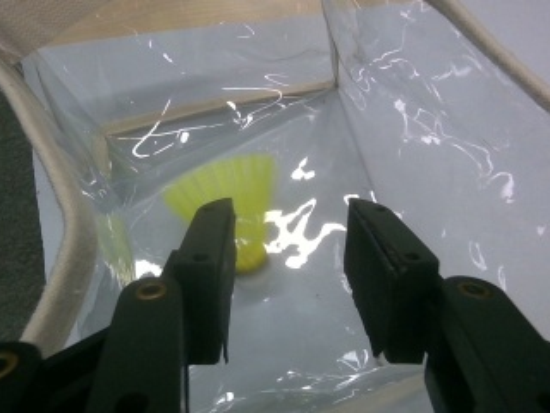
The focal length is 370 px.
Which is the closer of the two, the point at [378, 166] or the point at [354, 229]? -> the point at [354, 229]
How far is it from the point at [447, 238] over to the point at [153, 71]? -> 27.0 centimeters
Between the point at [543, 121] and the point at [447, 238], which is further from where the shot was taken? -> the point at [543, 121]
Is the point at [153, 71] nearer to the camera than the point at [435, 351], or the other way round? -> the point at [435, 351]
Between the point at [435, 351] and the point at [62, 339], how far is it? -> 6.7 centimeters
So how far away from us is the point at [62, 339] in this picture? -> 6.0 centimeters
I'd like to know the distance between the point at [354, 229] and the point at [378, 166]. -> 22.7 centimeters
